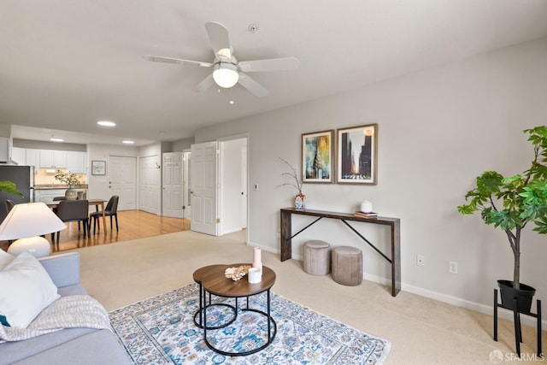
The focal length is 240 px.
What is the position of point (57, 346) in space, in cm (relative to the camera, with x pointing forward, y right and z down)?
(115, -102, 77)

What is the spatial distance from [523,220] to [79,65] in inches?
162

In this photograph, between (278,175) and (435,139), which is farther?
(278,175)

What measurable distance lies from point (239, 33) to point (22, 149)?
8.67 meters

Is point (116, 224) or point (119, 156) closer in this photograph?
point (116, 224)

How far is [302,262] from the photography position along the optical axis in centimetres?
361

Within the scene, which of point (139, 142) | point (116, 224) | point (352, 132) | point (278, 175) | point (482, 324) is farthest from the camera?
point (139, 142)

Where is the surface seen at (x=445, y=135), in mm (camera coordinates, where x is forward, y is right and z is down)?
(2480, 1744, -476)

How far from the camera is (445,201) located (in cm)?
248

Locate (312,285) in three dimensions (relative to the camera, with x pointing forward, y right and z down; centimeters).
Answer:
(284, 45, 120)

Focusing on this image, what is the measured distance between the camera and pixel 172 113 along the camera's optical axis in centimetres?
428

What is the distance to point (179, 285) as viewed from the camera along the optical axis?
2.85m

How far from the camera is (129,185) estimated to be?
896 cm

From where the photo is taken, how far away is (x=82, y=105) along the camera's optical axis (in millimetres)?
3748

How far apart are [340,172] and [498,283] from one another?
1.84 m

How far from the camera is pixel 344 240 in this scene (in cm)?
324

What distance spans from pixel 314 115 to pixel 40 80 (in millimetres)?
3354

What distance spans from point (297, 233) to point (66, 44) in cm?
329

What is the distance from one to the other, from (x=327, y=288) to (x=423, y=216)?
130cm

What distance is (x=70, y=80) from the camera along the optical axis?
283 centimetres

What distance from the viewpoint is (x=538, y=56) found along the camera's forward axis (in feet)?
6.76

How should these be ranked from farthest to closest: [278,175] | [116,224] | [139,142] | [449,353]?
[139,142]
[116,224]
[278,175]
[449,353]

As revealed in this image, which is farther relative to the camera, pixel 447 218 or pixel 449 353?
pixel 447 218
